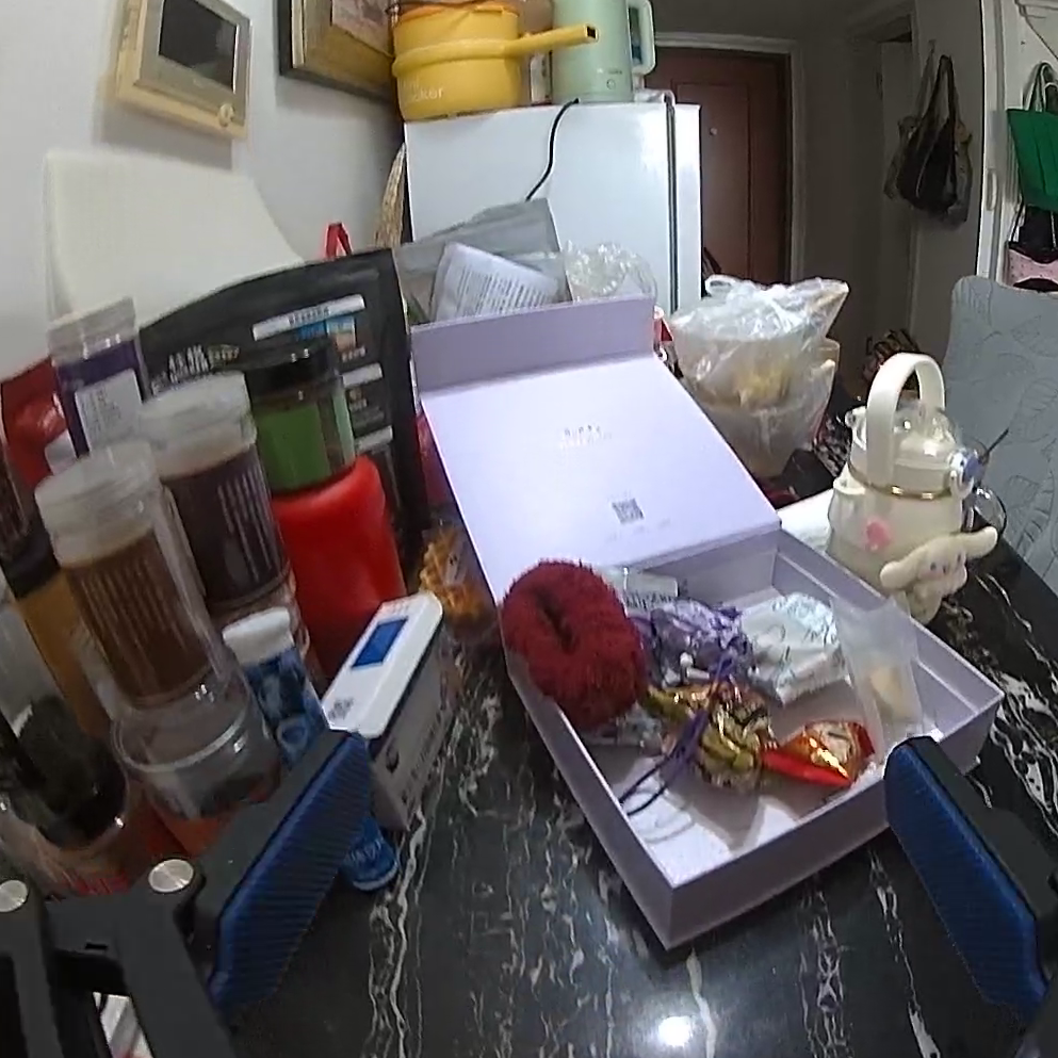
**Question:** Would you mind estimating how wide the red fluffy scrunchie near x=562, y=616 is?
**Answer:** ~6.1 cm

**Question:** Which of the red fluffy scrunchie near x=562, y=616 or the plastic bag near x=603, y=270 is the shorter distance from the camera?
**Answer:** the red fluffy scrunchie

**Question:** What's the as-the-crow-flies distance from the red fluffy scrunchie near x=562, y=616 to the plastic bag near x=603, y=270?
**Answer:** ~61.2 cm

